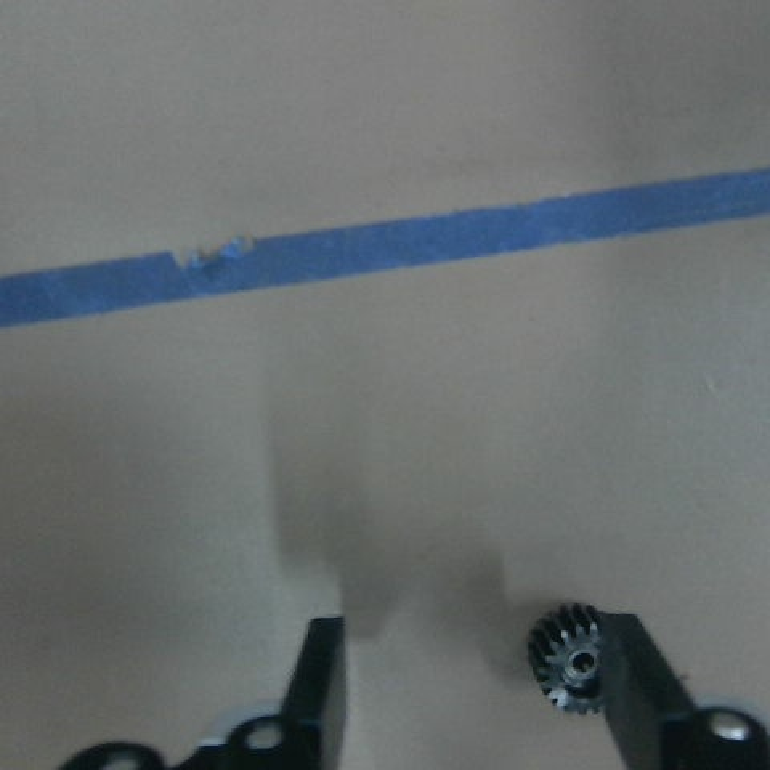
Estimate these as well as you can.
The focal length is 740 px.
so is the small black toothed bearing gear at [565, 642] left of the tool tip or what No.
